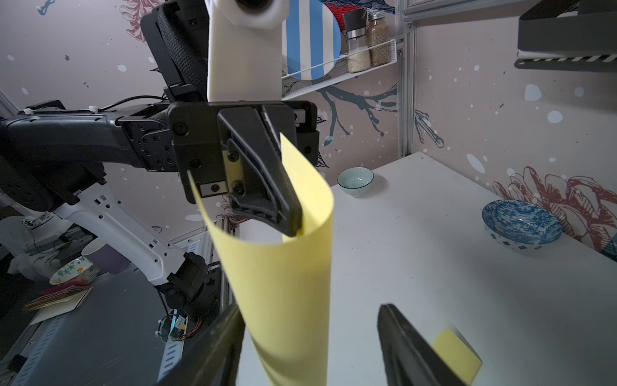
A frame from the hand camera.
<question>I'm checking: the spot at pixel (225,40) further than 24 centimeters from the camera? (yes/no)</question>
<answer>no</answer>
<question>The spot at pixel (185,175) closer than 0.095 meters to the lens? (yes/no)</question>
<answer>no</answer>
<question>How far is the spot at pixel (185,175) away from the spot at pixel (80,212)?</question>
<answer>I get 33.7 centimeters.</answer>
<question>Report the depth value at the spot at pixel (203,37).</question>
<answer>About 17.6 centimeters from the camera.</answer>
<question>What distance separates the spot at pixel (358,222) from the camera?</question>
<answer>Close to 61.2 centimeters.</answer>
